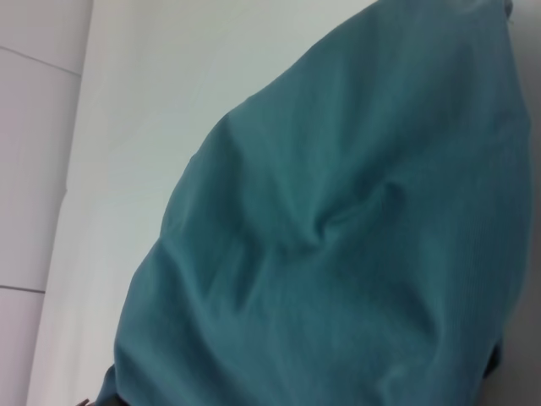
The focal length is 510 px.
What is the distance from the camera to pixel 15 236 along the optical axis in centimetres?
80.0

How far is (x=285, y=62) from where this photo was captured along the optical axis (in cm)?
36.2

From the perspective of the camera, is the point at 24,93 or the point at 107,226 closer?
the point at 107,226

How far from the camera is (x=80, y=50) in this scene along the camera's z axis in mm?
941

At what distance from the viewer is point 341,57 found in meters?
0.214

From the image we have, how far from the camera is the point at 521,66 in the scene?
20.7 cm

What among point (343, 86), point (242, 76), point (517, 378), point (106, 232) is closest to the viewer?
point (517, 378)

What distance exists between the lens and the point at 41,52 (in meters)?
0.892

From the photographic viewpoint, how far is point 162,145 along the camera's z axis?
0.522m

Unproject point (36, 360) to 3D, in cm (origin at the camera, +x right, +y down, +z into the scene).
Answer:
(-34.0, 22.1, 73.8)

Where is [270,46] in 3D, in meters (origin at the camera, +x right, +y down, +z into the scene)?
(-0.004, -0.119, 0.385)

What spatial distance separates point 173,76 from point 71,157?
383 mm

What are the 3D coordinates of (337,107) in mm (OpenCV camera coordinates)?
(26, -40, 213)

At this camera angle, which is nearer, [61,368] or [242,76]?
[242,76]

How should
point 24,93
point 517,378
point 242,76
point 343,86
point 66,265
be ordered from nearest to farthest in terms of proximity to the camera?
1. point 517,378
2. point 343,86
3. point 242,76
4. point 66,265
5. point 24,93

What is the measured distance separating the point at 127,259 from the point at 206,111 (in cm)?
18.5

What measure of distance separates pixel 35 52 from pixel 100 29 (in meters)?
0.123

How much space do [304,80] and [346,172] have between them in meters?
0.051

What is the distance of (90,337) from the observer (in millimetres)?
568

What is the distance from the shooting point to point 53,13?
922 mm

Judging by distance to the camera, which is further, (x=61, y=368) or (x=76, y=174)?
(x=76, y=174)

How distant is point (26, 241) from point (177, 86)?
442 mm

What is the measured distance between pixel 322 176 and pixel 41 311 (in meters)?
0.704
